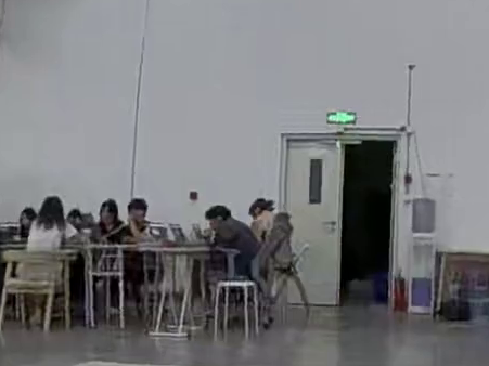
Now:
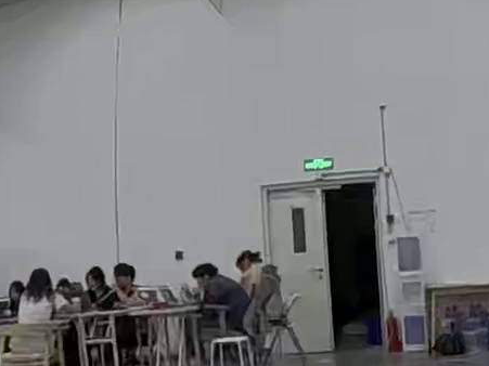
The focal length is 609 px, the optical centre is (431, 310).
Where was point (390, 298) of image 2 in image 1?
[400, 258]
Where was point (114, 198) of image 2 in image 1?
[133, 134]
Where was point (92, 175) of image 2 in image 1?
[114, 109]
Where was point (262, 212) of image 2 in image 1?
[280, 160]
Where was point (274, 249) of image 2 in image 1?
[289, 198]
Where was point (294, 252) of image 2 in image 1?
[308, 203]
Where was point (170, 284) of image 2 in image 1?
[182, 223]
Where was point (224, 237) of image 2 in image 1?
[239, 184]
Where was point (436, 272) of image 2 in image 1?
[448, 236]
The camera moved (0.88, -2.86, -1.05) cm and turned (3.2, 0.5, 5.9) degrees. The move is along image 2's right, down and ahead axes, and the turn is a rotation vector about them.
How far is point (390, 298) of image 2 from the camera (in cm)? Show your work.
Same point in image 1: (400, 258)
Lens distortion: small
With the camera's turn undone = (400, 258) rotated by (-3.2, -0.5, -5.9) degrees = (391, 296)
Disparity in y = 296 - 298 = -2 px, too small to triangulate
Depth by eye ≈ 742.3 cm
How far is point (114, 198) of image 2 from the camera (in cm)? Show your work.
Same point in image 1: (133, 134)
Lens distortion: too large to triangulate
Depth by eye ≈ 699.5 cm
